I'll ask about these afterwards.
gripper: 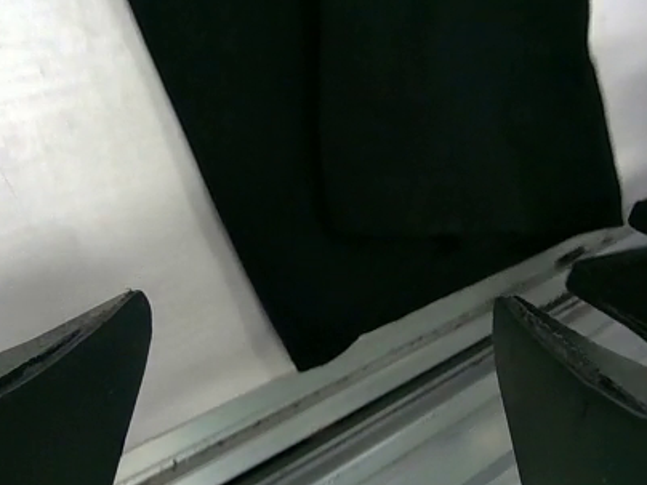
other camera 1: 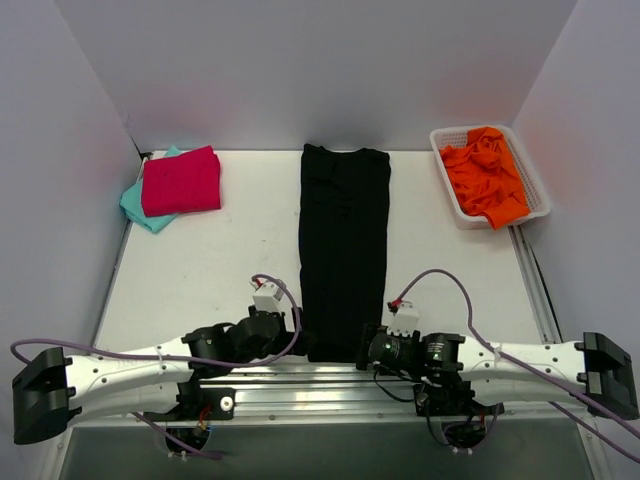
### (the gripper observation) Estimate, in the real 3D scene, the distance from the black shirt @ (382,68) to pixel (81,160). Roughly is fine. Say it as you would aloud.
Eleven centimetres.

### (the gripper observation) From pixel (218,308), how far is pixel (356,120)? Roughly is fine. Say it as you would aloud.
Eight centimetres.

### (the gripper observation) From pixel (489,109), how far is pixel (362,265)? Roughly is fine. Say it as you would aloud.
Eight centimetres.

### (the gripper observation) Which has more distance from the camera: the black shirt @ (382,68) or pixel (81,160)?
The black shirt @ (382,68).

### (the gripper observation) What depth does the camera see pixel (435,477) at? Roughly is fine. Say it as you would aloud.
Twenty-seven centimetres.

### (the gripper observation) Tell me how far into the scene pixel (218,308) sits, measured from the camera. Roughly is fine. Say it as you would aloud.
Twenty-two centimetres.

